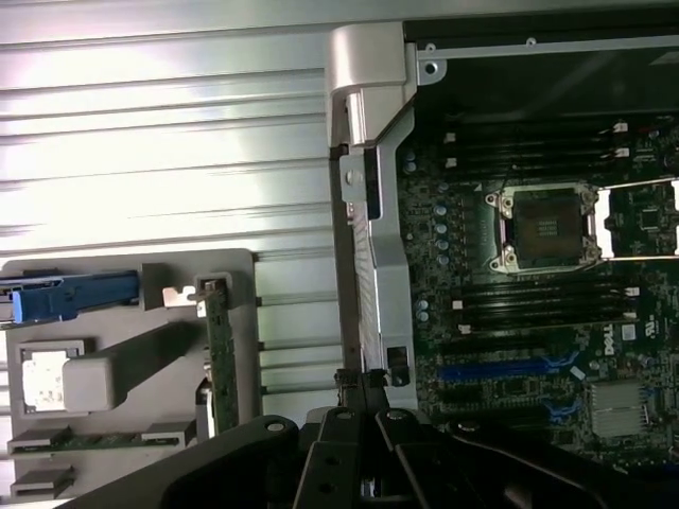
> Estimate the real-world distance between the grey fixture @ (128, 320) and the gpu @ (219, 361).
Roughly 0.12 m
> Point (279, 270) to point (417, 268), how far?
Roughly 0.12 m
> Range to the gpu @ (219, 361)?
Roughly 0.30 m
